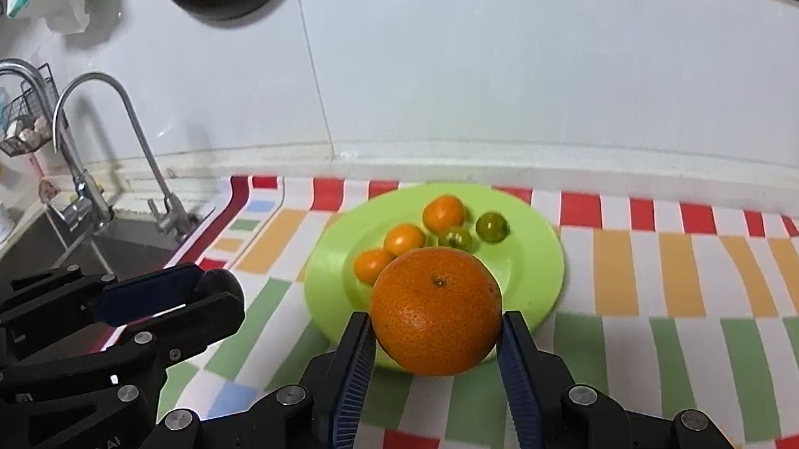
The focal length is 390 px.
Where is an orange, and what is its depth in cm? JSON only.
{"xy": [435, 303], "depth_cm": 10.4}
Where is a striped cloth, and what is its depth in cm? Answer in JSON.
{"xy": [684, 303], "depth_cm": 27.2}
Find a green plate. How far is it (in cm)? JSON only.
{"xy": [526, 263], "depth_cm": 31.9}
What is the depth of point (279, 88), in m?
0.40
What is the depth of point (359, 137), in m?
0.42
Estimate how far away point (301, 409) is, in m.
0.07
